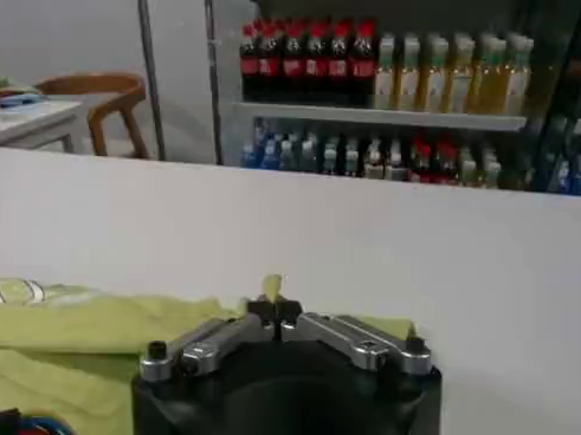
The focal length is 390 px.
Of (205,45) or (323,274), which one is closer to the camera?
(323,274)

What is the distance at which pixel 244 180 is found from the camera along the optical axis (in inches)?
23.16

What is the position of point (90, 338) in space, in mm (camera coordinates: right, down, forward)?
(-159, 96, 298)

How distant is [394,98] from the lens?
123.0 cm

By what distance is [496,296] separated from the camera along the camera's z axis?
0.362 meters

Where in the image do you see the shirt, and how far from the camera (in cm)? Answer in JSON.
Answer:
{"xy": [23, 337], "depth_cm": 29.9}

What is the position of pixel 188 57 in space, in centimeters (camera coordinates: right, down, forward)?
(-49.6, -77.7, 188.1)

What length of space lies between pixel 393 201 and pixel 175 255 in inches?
11.42

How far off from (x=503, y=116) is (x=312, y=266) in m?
1.025

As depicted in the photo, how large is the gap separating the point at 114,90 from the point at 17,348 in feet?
5.670

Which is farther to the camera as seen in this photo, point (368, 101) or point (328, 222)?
point (368, 101)

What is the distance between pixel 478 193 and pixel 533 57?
826mm

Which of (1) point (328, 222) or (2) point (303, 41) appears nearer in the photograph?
(1) point (328, 222)

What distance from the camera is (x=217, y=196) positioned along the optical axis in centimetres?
53.8

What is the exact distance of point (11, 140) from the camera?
35.12 inches

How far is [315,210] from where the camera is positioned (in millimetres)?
504

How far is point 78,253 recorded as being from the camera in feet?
1.353

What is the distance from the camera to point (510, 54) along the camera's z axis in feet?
3.679
